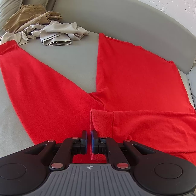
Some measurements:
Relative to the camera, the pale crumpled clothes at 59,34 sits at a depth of 35.3 centimeters.
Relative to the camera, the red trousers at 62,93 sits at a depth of 20.7 centimeters.
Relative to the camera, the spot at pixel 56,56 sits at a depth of 29.9 centimeters.
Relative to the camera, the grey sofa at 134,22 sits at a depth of 44.4 centimeters.
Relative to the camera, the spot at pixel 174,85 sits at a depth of 35.7 centimeters.
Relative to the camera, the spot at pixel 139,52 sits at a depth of 42.6 centimeters.
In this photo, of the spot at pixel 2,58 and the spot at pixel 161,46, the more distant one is the spot at pixel 161,46.
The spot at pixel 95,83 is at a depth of 26.1 centimeters.
